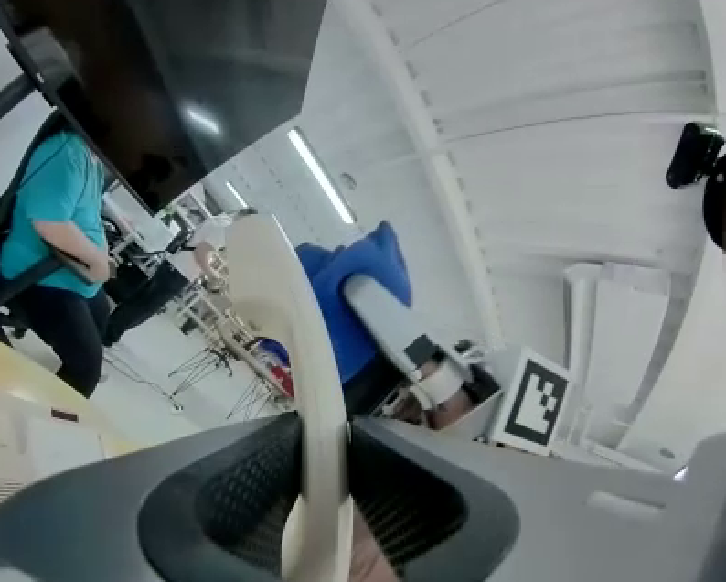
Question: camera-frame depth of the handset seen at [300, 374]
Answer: 0.10 metres

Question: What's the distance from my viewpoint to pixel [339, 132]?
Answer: 2.66 metres

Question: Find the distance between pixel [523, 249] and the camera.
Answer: 2.27 metres

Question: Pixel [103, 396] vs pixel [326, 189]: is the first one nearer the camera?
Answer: Yep

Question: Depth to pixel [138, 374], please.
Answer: 1.82 metres

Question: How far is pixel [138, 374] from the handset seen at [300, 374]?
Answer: 2.62 metres

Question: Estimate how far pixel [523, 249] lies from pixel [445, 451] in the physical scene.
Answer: 2.62 metres

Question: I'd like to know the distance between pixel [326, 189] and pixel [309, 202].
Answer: 1.36 metres

